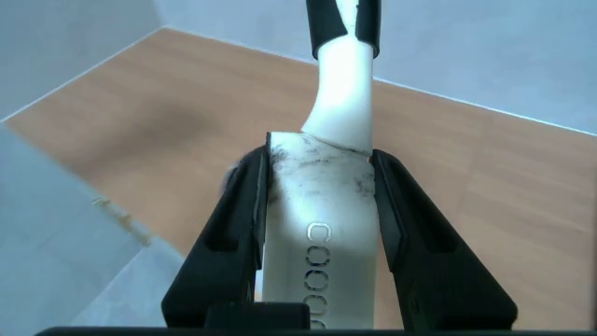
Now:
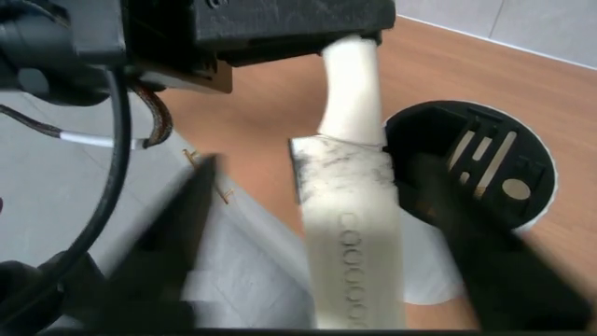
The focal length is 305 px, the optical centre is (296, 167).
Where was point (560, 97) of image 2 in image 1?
[413, 121]
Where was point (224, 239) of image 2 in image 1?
[159, 281]
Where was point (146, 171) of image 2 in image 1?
[64, 222]
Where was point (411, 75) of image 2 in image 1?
[302, 110]
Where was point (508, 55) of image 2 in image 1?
[377, 88]
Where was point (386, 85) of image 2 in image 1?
[280, 121]
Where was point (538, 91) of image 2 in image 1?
[398, 117]
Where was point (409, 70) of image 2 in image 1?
[300, 106]
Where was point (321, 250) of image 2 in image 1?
moved
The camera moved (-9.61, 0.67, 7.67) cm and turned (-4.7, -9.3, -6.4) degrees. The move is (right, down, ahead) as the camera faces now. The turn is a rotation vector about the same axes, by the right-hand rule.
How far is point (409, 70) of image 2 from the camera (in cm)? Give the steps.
Match in image 1: (300, 106)
Lens distortion: small
Without the rotation = (300, 106) rotated by (4.7, 9.3, 6.4) degrees = (359, 82)
Shift in x = 359 - 409 = -50 px
Pixels from centre = 359 - 296 = 63 px
Depth = (focal length * move right - pixels from centre * move ahead) / shift = (305 * (-9.61) - 63 * 7.67) / (-50) = (-2931.05 - 483.21) / (-50) = -3414.26 / (-50) = 68.3 cm
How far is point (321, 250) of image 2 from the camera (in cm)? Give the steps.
Match in image 1: it moved, so can't triangulate
Depth by eye ~ 14.3 cm
